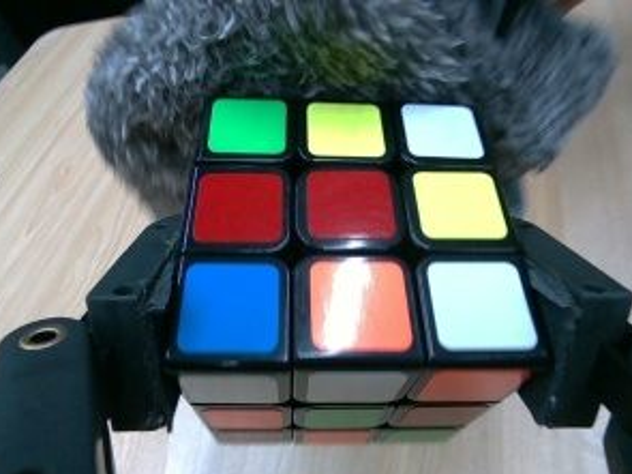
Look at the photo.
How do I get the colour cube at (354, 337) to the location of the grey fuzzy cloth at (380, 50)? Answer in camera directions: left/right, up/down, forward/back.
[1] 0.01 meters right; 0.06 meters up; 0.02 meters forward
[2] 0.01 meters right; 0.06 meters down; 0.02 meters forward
1
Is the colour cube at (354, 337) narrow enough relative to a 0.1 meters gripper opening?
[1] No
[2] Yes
2
